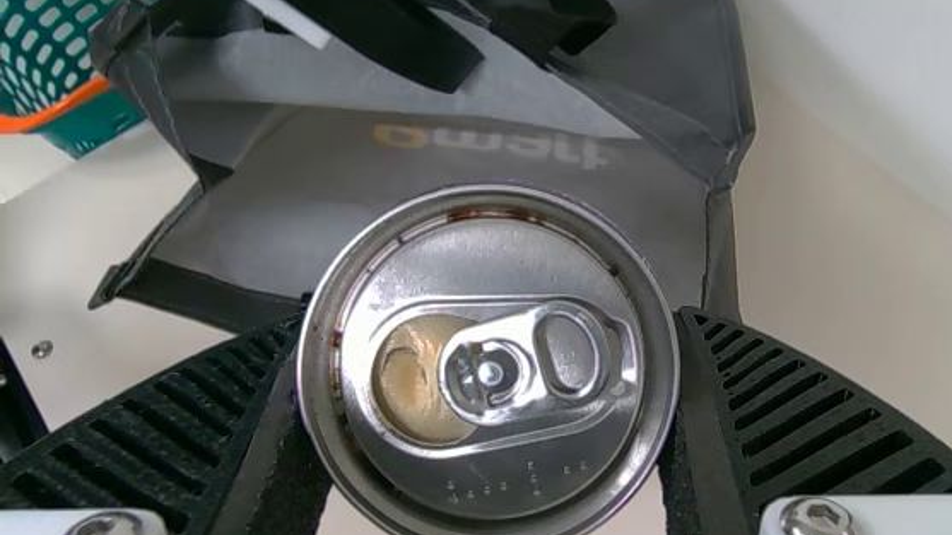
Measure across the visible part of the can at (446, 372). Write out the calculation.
True size ≈ 5.5 cm
Edge pixels: (298, 372), (677, 372)
Apparent size = 677 - 298 = 379 px
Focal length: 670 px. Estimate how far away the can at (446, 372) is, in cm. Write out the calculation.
Distance = focal length * true size / apparent size = 670 * 5.5 / 379 = 9.7 cm
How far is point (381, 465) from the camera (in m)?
0.097
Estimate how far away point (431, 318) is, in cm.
9.9
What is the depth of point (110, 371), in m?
0.476
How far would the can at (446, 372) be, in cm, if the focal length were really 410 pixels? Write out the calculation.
Distance = focal length * true size / apparent size = 410 * 5.5 / 379 = 5.9 cm
